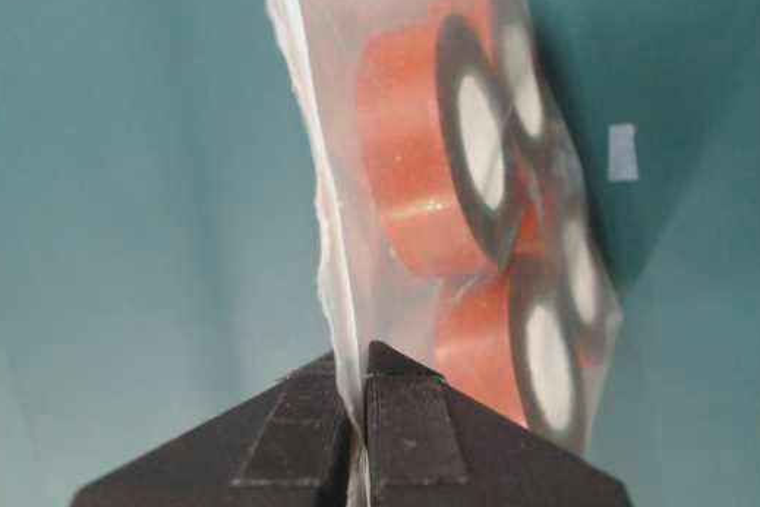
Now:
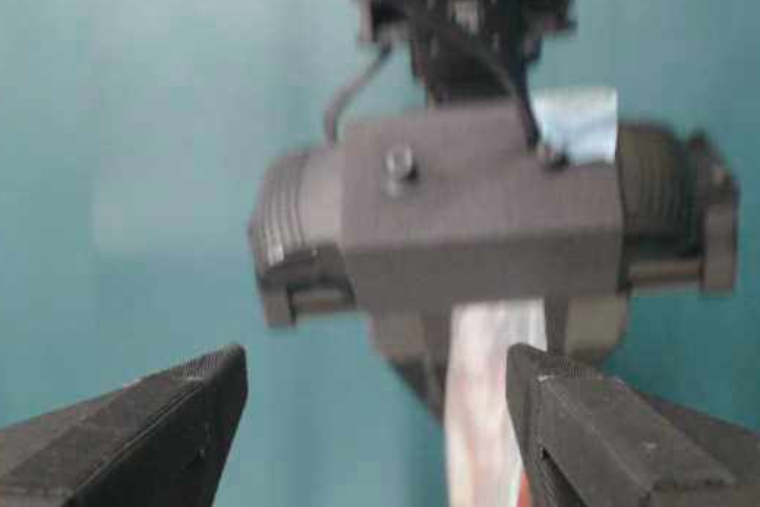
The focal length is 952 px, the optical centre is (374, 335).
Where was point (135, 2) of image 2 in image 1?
out of view
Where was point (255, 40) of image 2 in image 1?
out of view
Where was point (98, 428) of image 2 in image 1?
on the gripper
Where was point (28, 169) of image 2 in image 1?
out of view
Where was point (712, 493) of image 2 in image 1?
on the gripper
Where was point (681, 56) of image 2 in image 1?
out of view
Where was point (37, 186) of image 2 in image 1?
out of view
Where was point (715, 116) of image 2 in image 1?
out of view
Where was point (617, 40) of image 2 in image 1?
out of view
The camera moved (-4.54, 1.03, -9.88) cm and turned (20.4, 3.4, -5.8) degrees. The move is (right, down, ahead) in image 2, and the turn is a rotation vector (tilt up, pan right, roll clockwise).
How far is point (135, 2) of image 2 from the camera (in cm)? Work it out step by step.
In image 1: out of view, so can't triangulate
Depth by eye ≈ 44.3 cm
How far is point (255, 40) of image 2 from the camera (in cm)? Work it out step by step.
In image 1: out of view, so can't triangulate
Depth by eye ≈ 43.3 cm
